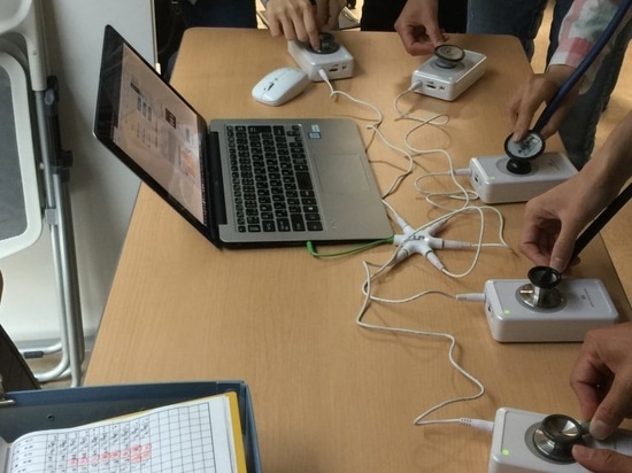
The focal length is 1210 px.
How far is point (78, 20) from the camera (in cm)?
226.4
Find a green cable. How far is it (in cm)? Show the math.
Location: (348, 250)
Endpoints: (309, 253), (392, 242)
Apparent size = √((392 - 309)² + (253 - 242)²) = 84 px
Physical size ≈ 11.3 cm
Distance = focal length × physical size / apparent size = 1210 × 11.3 / 84 = 162.8 cm
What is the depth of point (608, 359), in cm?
143.3
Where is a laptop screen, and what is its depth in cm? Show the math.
Location: (149, 126)
Endpoints: (106, 30), (202, 223)
Apparent size = √((202 - 106)² + (223 - 30)²) = 216 px
Physical size ≈ 29.9 cm
Distance = focal length × physical size / apparent size = 1210 × 29.9 / 216 = 167.5 cm
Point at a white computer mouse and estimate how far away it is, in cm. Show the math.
Location: (280, 86)
Endpoints: (253, 97), (306, 76)
Apparent size = √((306 - 253)² + (97 - 76)²) = 57 px
Physical size ≈ 9.2 cm
Distance = focal length × physical size / apparent size = 1210 × 9.2 / 57 = 195.3 cm
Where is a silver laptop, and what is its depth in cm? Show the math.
Location: (237, 162)
Endpoints: (97, 102), (391, 231)
Apparent size = √((391 - 97)² + (231 - 102)²) = 321 px
Physical size ≈ 45.8 cm
Distance = focal length × physical size / apparent size = 1210 × 45.8 / 321 = 172.6 cm
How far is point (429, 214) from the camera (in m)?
1.729
